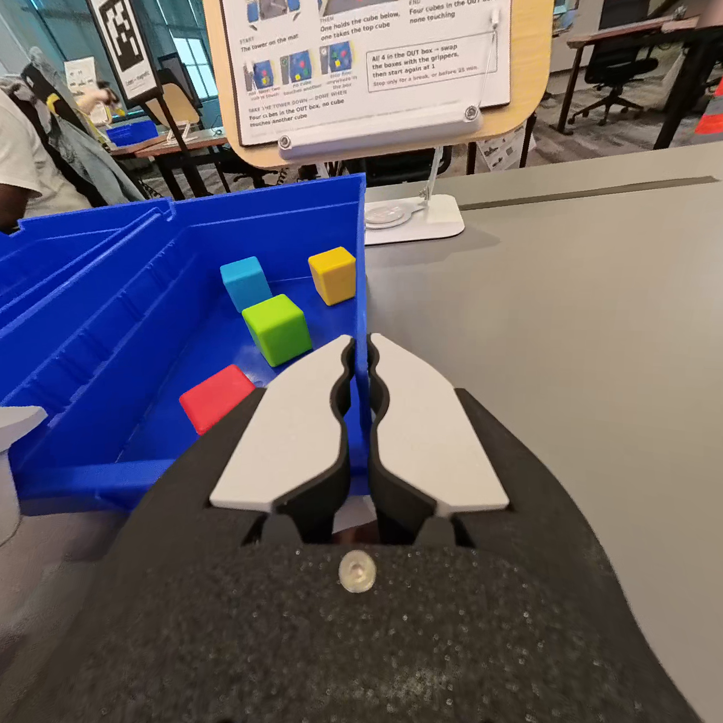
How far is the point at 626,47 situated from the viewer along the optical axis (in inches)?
119.32

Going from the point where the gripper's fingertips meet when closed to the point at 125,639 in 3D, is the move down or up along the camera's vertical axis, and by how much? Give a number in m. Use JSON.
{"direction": "down", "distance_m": 0.048}

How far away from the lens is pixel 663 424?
185 millimetres

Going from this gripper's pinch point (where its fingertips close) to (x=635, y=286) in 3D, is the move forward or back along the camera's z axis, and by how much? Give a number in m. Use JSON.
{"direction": "forward", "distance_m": 0.137}

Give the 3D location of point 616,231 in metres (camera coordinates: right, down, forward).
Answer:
(0.298, -0.151, 0.354)

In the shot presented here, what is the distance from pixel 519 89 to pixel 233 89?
299mm

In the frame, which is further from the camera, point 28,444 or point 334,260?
point 334,260

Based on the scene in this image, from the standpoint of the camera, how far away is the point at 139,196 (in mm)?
1112

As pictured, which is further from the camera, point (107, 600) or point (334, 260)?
point (334, 260)

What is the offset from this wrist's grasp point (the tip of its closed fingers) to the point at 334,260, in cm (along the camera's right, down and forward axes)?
(-2.7, -9.1, 15.9)

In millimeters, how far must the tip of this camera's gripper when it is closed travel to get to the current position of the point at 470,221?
380

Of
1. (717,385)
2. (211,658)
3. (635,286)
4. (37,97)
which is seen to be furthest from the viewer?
(37,97)

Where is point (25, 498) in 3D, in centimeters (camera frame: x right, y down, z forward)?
(-17.1, 7.0, 15.4)

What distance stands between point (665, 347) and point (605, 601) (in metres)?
0.261

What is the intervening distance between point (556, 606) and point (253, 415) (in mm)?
74

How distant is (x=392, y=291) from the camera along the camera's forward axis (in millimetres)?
334

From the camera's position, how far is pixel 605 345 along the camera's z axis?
23.5 cm

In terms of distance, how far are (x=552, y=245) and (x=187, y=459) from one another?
16.37 inches

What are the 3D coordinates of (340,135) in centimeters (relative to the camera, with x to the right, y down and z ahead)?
(-2.2, -23.3, 31.3)

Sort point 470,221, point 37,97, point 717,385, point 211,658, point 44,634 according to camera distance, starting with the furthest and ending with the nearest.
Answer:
point 37,97, point 470,221, point 717,385, point 44,634, point 211,658

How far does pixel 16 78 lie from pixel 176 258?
4.346 ft

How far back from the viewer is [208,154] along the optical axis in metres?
2.286

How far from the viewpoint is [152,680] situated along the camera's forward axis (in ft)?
0.127

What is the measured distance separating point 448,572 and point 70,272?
1.164ft

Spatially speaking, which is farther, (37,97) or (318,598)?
(37,97)

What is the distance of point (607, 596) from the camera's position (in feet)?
0.164

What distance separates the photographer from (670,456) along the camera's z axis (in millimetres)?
171
